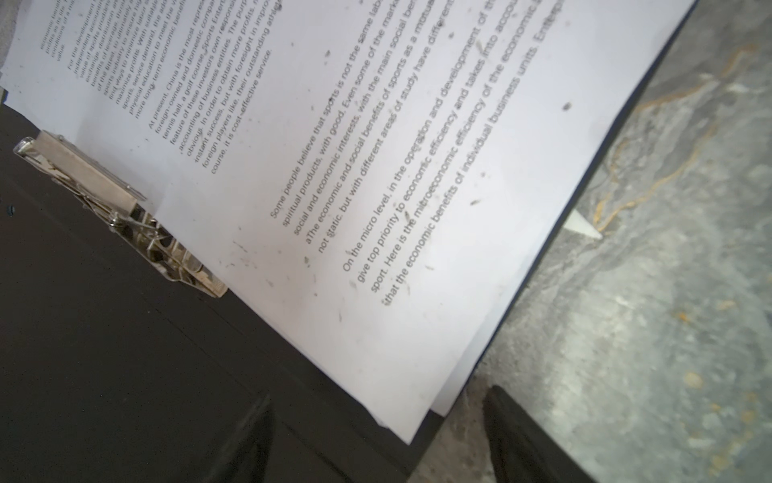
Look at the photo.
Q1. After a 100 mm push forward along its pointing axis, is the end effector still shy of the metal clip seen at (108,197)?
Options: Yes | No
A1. No

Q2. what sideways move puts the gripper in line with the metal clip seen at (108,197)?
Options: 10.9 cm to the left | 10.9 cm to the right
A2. 10.9 cm to the left

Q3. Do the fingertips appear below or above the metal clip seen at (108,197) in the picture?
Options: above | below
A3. below

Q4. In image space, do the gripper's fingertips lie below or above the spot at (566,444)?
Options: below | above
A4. above

